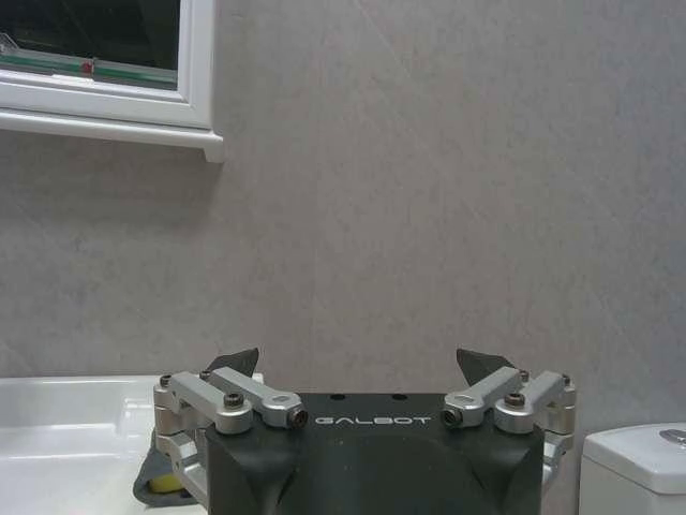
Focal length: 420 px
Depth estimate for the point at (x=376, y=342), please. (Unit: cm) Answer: 80.0 cm.
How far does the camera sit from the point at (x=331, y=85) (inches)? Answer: 30.6 in.
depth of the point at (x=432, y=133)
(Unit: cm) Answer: 82.6 cm.
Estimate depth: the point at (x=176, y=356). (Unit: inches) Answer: 28.1 in.
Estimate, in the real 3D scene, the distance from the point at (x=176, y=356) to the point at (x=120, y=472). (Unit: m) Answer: 0.199 m.
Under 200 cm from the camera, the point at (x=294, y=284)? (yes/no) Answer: Yes.
